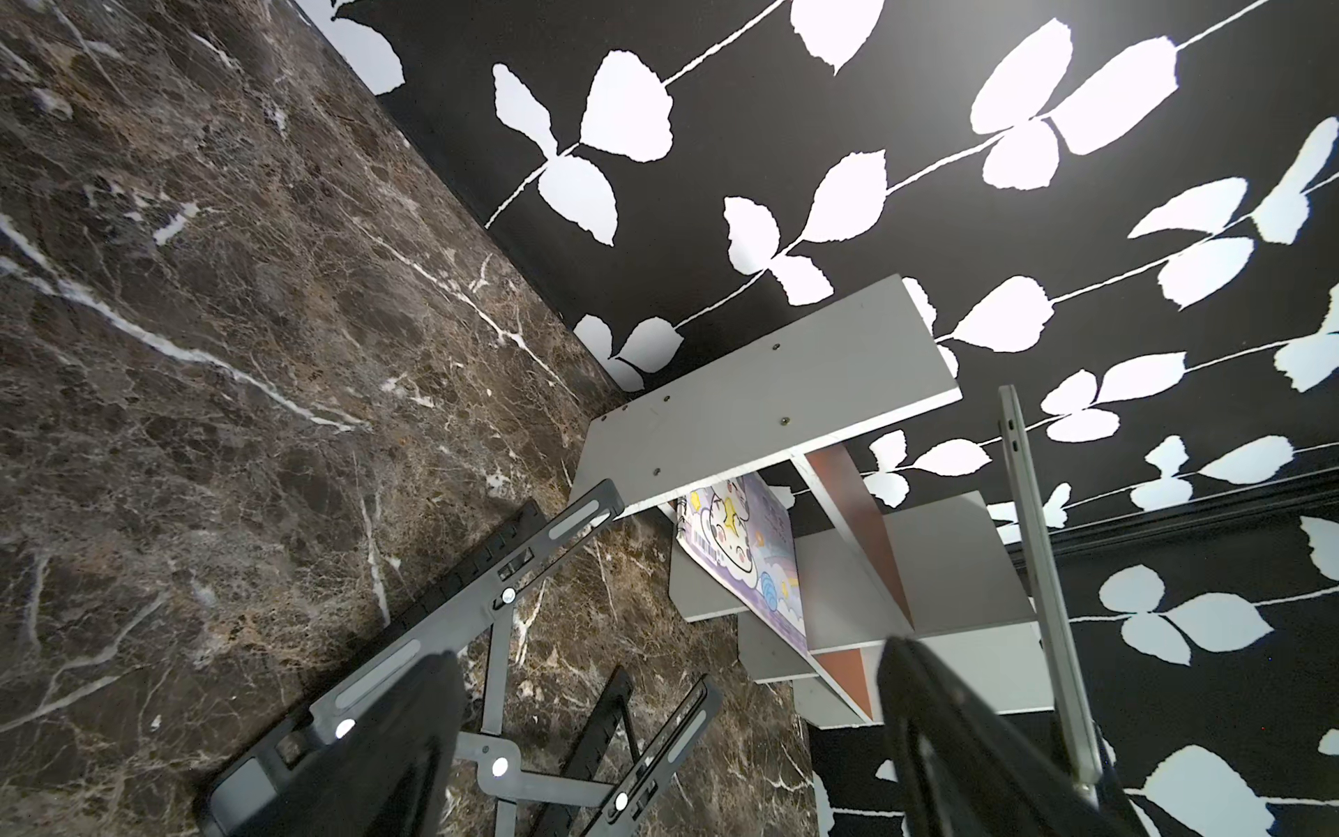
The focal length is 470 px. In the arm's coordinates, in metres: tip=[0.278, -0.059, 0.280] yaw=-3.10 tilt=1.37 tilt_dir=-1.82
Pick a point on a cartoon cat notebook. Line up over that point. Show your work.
Cartoon cat notebook: pixel (732, 533)
Spot straight below the gripper: (161, 777)
Offset right in the picture ≈ 0.329 m
Offset up in the picture ≈ 0.217 m
Picture right, in the arm's axes = (cos(yaw), sin(yaw)) = (cos(-3.10), sin(-3.10)) = (-0.999, -0.042)
Picture up, in the arm's axes = (-sin(yaw), cos(yaw)) = (0.042, -0.999)
Move = offset right * picture right + offset up * picture up = 0.329 * (-0.999, -0.042) + 0.217 * (0.042, -0.999) = (-0.320, -0.231) m
New position = tip + move = (0.278, -0.059) + (-0.320, -0.231) = (-0.042, -0.290) m
Length of the move = sqrt((-0.320)^2 + (-0.231)^2) = 0.395 m
Lined up already (within 0.02 m)? 0.395 >= 0.02, so no
